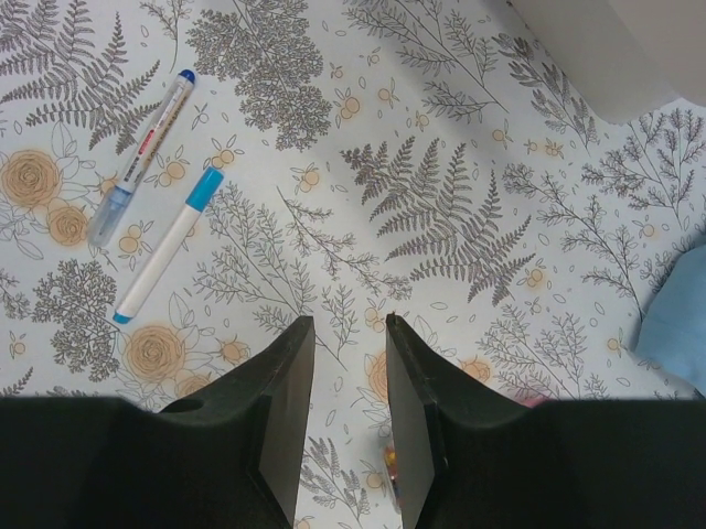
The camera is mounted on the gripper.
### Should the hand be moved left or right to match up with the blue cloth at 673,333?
Should be right.

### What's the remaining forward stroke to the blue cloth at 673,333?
It's 7.5 centimeters.

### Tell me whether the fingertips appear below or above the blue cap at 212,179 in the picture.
In the picture, the fingertips are below the blue cap at 212,179.

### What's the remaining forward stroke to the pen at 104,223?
I'd say 12.8 centimeters.

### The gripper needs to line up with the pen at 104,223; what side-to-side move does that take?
Should be 16.7 centimeters to the left.

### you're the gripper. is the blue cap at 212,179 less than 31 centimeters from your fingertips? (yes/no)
yes

